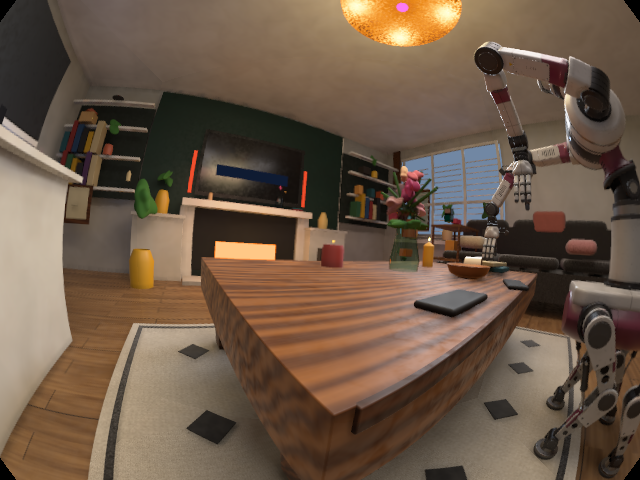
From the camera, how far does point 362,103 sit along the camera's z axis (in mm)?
3006

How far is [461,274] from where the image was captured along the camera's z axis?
804 mm

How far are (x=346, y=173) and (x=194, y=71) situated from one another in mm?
3080

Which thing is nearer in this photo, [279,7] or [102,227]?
[279,7]

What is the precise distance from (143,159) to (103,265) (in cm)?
155.1

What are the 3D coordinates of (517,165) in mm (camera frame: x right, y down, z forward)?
(669, -252, 562)

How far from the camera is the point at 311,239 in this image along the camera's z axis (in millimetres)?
3550

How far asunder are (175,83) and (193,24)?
4.059 feet

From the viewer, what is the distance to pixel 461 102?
8.012 ft

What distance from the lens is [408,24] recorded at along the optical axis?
1.093 metres

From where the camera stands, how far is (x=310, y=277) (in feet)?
2.309

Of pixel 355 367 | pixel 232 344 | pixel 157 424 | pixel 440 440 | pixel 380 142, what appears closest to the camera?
pixel 355 367

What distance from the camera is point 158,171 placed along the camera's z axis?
8.183 ft

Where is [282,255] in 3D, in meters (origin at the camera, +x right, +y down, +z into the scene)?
(-0.572, 0.237, 3.526)

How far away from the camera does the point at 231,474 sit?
13.68 inches

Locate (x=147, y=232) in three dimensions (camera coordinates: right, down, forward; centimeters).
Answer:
(-207.8, -9.0, 227.8)

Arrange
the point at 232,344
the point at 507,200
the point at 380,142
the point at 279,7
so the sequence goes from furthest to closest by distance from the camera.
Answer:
1. the point at 380,142
2. the point at 507,200
3. the point at 279,7
4. the point at 232,344

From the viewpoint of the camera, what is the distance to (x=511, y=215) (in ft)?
8.849

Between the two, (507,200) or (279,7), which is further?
(507,200)

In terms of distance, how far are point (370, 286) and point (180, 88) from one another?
3.697 meters

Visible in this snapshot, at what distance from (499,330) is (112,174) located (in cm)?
371.2

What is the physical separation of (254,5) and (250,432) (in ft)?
9.309

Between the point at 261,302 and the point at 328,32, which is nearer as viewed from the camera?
the point at 261,302
